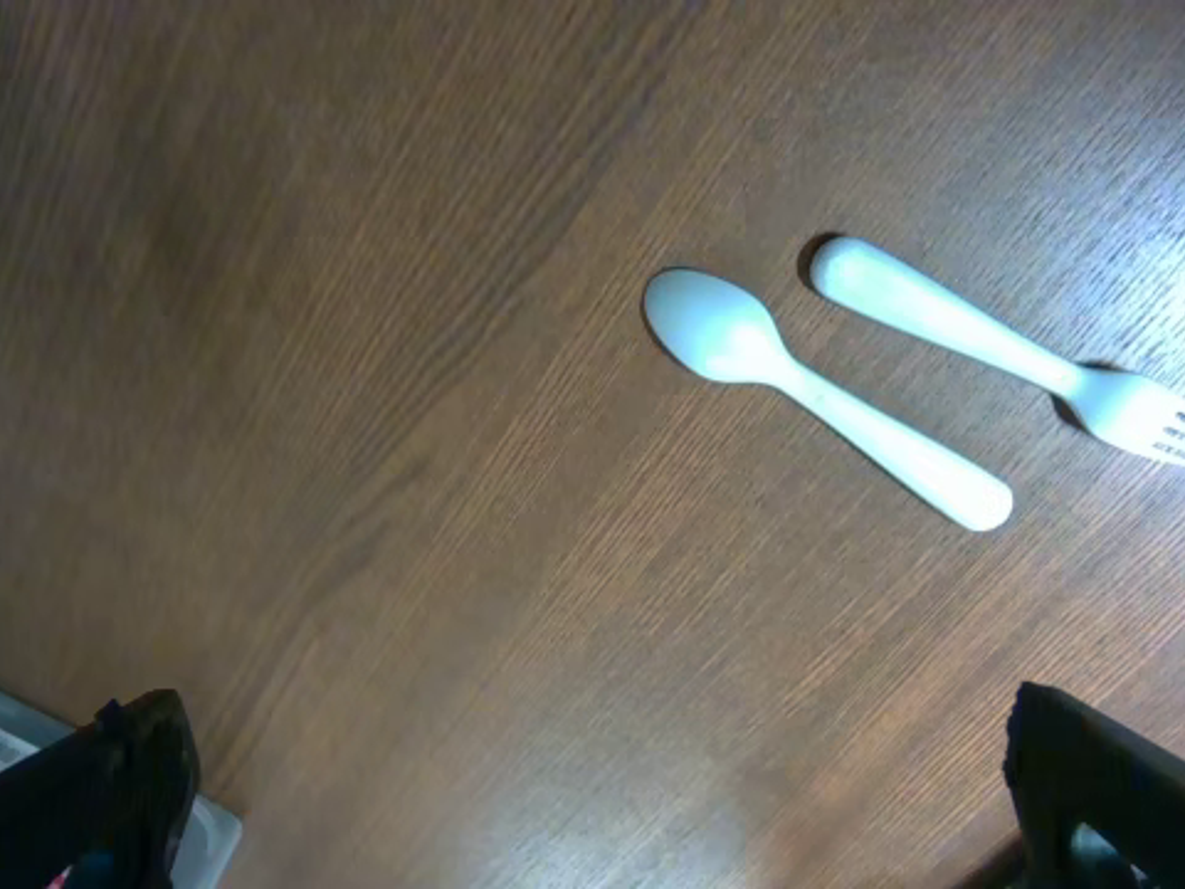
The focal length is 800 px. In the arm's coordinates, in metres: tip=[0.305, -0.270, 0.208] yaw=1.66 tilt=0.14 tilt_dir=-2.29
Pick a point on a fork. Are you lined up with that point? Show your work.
Fork: at (1134, 416)
Going straight down, the gripper lands at: (640, 349)
Offset right in the picture ≈ 0.173 m
Offset up in the picture ≈ -0.017 m
Picture right, in the arm's axes = (cos(yaw), sin(yaw)) = (cos(1.66), sin(1.66)) = (-0.089, 0.996)
Picture up, in the arm's axes = (-sin(yaw), cos(yaw)) = (-0.996, -0.089)
Move = offset right × picture right + offset up × picture up = 0.173 × (-0.089, 0.996) + (-0.017) × (-0.996, -0.089) = (0.002, 0.174) m
Goal = tip + move = (0.305, -0.270) + (0.002, 0.174) = (0.307, -0.096) m
Length of the move = √(0.002² + 0.174²) = 0.174 m
Lined up (within 0.02 m)? 0.174 ≥ 0.02, so no
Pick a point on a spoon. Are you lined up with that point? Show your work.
Spoon: at (712, 322)
Going straight down, the gripper lands at: (640, 349)
Offset right in the picture ≈ 0.025 m
Offset up in the picture ≈ 0.013 m
Picture right, in the arm's axes = (cos(yaw), sin(yaw)) = (cos(1.66), sin(1.66)) = (-0.089, 0.996)
Picture up, in the arm's axes = (-sin(yaw), cos(yaw)) = (-0.996, -0.089)
Move = offset right × picture right + offset up × picture up = 0.025 × (-0.089, 0.996) + 0.013 × (-0.996, -0.089) = (-0.015, 0.024) m
Goal = tip + move = (0.305, -0.270) + (-0.015, 0.024) = (0.290, -0.246) m
Length of the move = √((-0.015)² + 0.024²) = 0.028 m
Lined up (within 0.02 m)? 0.028 ≥ 0.02, so no
